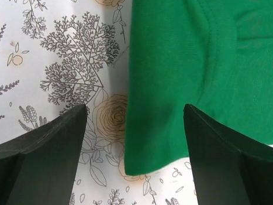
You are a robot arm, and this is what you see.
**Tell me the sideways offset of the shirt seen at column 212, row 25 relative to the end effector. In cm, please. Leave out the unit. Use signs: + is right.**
6.2

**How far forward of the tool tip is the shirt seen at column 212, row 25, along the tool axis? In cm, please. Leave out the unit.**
7.1

